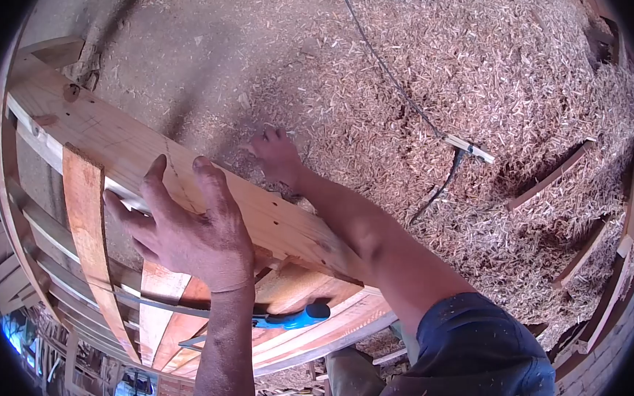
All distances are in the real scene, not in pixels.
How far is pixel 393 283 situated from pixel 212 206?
21.0cm

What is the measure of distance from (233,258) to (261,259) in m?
0.067

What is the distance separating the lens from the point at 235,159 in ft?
1.948

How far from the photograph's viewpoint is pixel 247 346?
0.633 feet

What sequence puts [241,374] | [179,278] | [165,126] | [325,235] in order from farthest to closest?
[165,126] → [325,235] → [179,278] → [241,374]

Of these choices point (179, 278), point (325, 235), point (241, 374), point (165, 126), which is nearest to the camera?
point (241, 374)

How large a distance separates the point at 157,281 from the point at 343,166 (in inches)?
20.96

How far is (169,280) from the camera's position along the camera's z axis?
253 millimetres

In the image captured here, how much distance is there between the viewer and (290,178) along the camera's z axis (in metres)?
0.470

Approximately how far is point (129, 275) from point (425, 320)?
56.1 centimetres

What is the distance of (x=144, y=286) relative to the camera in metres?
0.258

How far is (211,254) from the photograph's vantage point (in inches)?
6.99

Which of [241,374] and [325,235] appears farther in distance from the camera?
[325,235]

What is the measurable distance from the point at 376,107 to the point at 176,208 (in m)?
0.514

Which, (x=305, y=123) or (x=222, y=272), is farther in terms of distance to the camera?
(x=305, y=123)

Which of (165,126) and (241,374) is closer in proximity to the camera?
(241,374)

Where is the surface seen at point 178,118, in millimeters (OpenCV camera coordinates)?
(-370, -210, 485)

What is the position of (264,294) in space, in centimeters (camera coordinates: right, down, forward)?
(-7.8, 14.1, 30.1)

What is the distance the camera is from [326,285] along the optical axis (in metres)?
0.308

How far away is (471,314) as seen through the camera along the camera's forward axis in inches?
5.73

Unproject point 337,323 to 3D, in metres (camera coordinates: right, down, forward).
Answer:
(0.052, 0.328, 0.520)

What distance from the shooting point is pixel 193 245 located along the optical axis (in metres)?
0.171

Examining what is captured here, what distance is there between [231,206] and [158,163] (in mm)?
97
